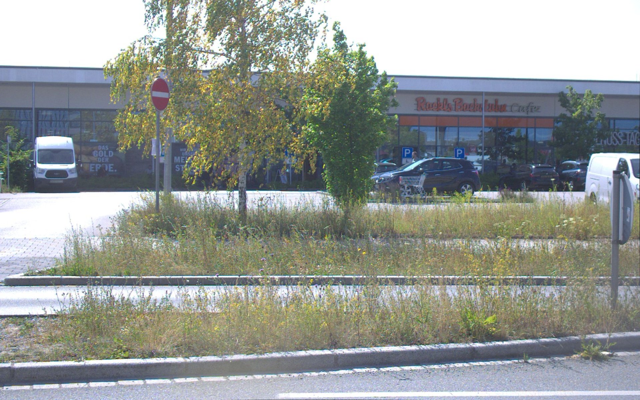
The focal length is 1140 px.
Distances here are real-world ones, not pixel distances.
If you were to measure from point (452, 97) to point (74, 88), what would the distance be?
22.9 m

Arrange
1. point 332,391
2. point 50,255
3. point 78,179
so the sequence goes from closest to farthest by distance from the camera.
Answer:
point 332,391
point 50,255
point 78,179

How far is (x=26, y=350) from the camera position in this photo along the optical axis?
26.9 feet

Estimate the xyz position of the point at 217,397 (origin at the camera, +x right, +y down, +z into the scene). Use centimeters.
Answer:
(-62, 125, 710)

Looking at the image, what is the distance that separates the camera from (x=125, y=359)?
25.4ft

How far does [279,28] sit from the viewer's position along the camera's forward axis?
21.3m

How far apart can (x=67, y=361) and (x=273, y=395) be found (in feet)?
4.94

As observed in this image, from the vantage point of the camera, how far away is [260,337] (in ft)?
27.1

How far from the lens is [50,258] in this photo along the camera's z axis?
53.1 feet

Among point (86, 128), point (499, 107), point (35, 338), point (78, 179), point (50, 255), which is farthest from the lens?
point (499, 107)

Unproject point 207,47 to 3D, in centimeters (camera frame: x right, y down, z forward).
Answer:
(-230, -307, 2369)

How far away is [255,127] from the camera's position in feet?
69.9

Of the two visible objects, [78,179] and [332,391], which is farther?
[78,179]

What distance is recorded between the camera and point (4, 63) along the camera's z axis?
60.8m

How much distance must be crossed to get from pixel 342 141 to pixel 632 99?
162 ft

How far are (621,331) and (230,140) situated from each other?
1345 centimetres

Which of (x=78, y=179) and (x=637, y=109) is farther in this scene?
(x=637, y=109)

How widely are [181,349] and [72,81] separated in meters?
55.6

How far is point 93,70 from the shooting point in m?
61.7

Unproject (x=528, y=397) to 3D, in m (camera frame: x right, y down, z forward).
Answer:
(1.33, 1.27, 7.22)

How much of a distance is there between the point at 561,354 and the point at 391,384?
5.41 ft

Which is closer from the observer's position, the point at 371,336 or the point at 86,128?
the point at 371,336

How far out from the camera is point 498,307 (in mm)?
9020
